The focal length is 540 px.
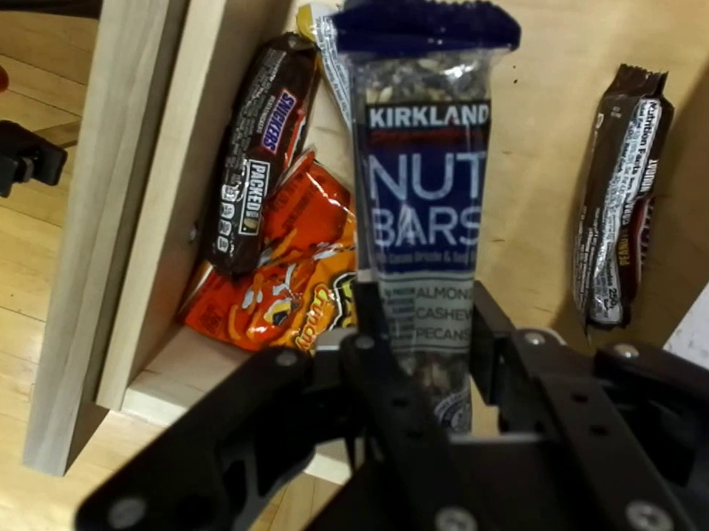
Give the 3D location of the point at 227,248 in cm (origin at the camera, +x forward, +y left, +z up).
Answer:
(26.6, 6.3, 0.9)

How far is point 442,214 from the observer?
13.9 centimetres

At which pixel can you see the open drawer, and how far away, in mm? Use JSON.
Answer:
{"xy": [537, 184], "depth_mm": 289}

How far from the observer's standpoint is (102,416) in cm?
25.5

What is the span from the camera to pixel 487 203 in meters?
0.294

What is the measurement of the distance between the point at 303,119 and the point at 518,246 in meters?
0.134

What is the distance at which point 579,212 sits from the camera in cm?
28.4

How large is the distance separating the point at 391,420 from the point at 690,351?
13.2 centimetres

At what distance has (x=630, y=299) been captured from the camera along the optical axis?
0.279 m

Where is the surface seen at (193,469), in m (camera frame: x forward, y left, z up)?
(0.088, 0.027, -0.034)

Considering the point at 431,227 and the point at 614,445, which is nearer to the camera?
the point at 614,445

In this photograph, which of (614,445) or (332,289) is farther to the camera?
(332,289)

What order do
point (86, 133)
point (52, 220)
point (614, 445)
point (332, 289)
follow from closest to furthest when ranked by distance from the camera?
point (614, 445) → point (86, 133) → point (332, 289) → point (52, 220)

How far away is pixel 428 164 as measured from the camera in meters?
0.133

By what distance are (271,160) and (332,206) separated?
0.133ft

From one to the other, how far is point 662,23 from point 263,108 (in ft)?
0.614

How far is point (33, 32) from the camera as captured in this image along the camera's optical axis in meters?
0.971

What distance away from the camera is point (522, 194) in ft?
0.955
